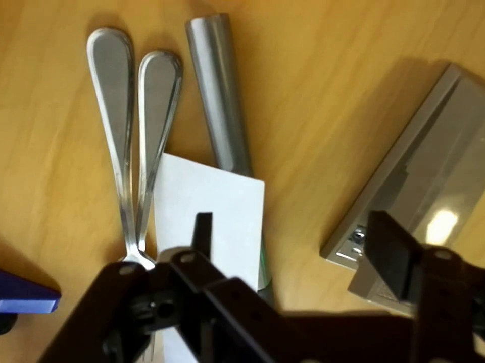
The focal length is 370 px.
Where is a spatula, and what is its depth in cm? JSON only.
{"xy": [221, 96], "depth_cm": 18.8}
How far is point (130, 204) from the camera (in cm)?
22.7
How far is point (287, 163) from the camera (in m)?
0.227
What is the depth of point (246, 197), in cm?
19.8
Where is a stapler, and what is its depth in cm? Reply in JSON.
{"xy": [434, 172], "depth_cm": 18.8}
